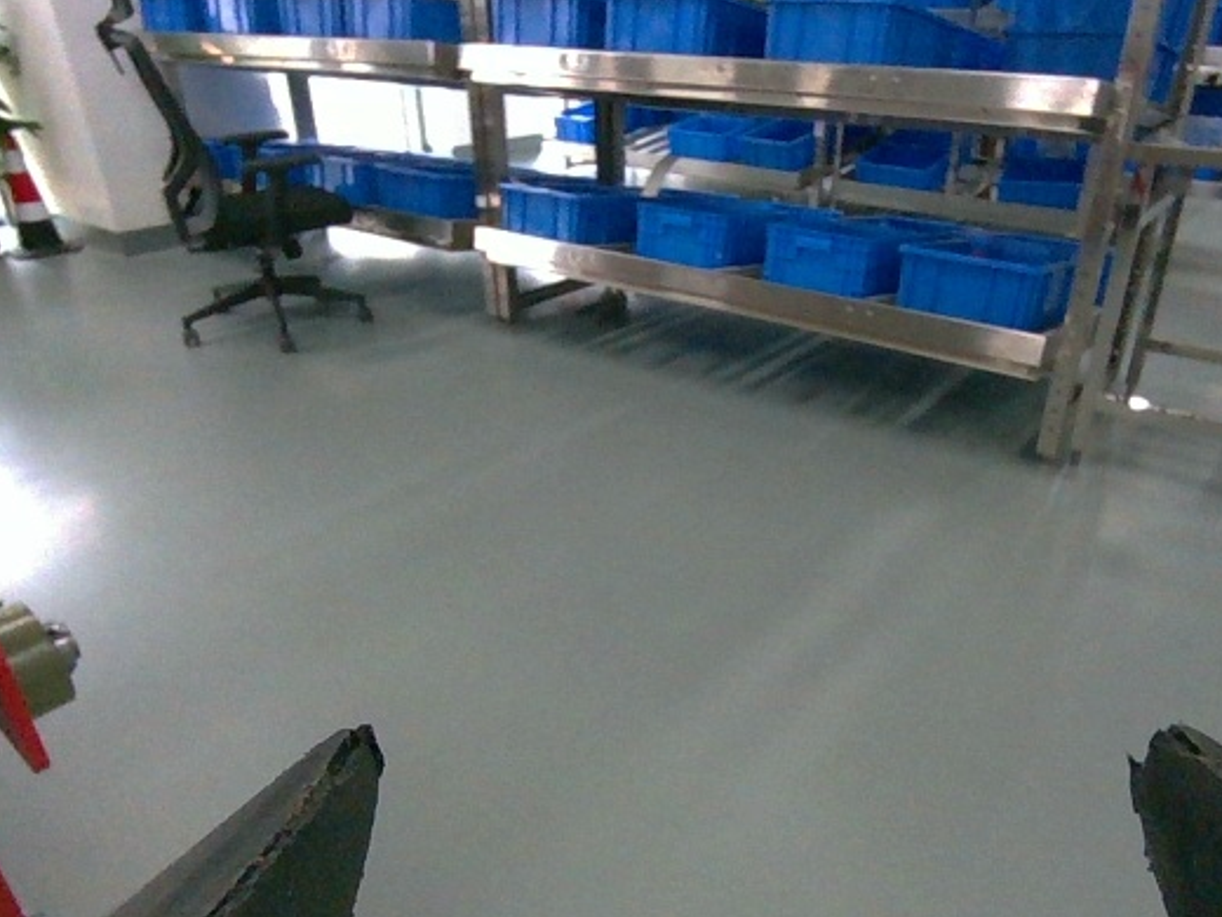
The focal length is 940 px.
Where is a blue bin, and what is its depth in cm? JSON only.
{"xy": [988, 276], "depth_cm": 219.7}
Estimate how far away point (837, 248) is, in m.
2.42
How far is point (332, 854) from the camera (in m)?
0.09
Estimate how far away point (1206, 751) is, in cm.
9.4
